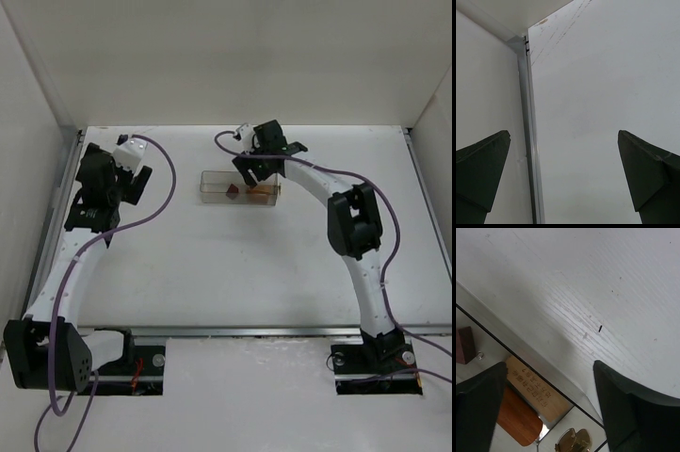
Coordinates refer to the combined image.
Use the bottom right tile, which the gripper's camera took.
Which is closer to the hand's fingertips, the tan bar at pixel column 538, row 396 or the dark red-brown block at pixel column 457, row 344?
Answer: tan bar
